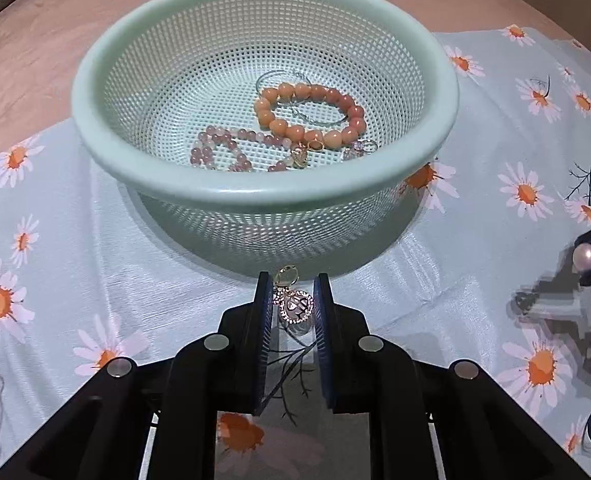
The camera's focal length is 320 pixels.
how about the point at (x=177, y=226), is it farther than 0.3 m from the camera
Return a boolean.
False

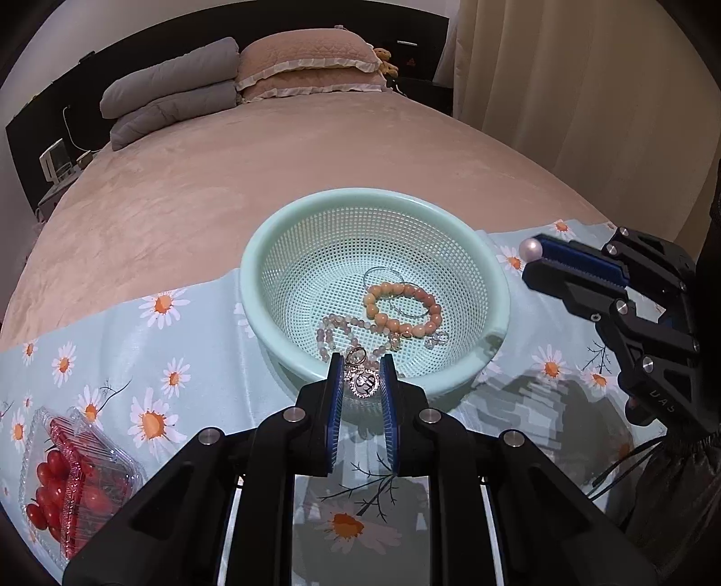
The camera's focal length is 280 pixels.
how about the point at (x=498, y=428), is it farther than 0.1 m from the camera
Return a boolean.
True

